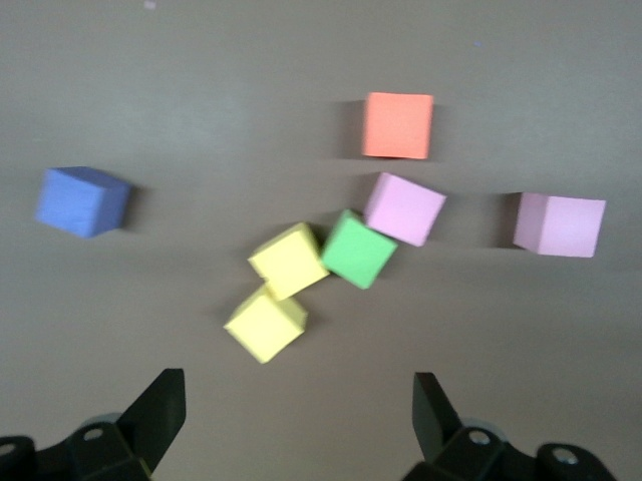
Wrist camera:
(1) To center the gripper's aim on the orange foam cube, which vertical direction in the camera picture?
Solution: up
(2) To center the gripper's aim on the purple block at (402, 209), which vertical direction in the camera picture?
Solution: up
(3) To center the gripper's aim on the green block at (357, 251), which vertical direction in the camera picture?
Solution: up
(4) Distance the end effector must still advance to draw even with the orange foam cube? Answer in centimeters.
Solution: 24.0 cm
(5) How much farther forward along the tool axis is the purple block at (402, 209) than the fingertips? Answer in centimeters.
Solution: 25.2 cm
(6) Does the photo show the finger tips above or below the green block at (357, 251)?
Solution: below
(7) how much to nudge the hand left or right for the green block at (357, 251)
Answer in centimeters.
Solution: right: 4.6 cm
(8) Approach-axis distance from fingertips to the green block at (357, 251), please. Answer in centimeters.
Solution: 26.1 cm
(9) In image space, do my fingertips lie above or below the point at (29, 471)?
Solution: above
